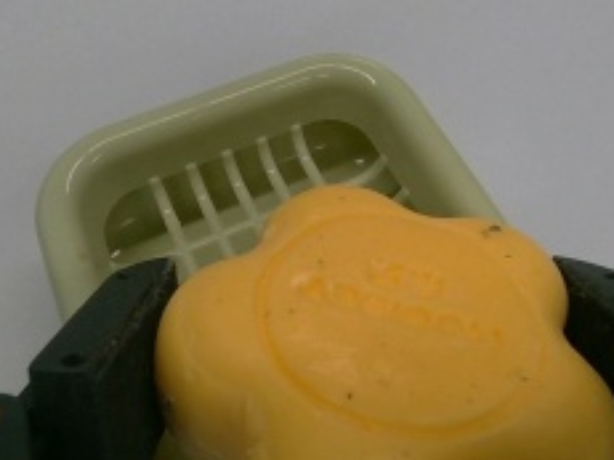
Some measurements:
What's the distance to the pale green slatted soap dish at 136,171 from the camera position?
In this image, the depth of the pale green slatted soap dish at 136,171 is roughly 12.7 cm.
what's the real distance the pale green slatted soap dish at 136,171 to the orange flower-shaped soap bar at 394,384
From the pale green slatted soap dish at 136,171 to the orange flower-shaped soap bar at 394,384 it is 8.3 cm.
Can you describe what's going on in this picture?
An orange, flower-shaped bar of soap sits between two dark gripper fingers. Behind and below it is a pale green soap dish with a slatted bottom, resting on a plain light grey surface.
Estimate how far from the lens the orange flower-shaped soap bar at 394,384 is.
Relative to the camera, the orange flower-shaped soap bar at 394,384 sits at a depth of 6.6 cm.
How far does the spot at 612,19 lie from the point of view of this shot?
The range from the camera to the spot at 612,19 is 18.4 cm.
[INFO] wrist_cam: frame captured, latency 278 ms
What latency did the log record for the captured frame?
The log recorded a latency of 278 ms.
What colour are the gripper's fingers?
The gripper's fingers are a very dark, nearly black colour.
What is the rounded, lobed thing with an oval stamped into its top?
A bar of soap
